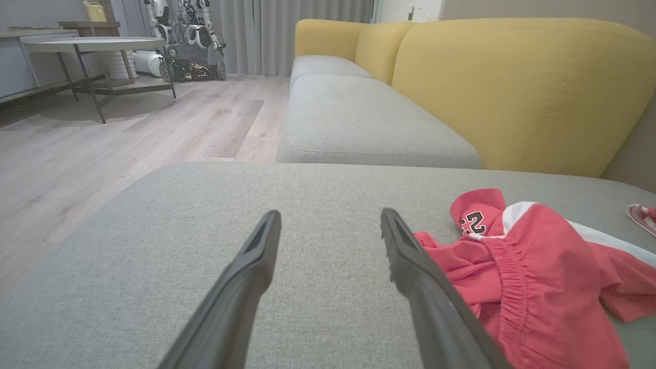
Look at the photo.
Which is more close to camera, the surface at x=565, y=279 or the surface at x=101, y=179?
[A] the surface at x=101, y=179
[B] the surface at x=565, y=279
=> [B]
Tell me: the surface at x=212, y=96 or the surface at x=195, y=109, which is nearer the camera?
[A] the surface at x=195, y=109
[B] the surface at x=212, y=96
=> [A]
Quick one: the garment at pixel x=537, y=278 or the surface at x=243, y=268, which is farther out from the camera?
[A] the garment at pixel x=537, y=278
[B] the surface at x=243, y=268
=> [A]
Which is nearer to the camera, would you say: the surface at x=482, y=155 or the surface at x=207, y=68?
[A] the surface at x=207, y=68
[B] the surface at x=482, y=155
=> [B]
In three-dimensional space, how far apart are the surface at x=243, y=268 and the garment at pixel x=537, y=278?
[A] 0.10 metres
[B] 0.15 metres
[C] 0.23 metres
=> [C]
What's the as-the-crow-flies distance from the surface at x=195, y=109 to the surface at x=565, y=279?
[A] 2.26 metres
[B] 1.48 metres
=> [A]
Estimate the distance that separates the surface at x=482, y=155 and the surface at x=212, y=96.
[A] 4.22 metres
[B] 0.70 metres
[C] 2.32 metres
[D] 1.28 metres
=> [C]
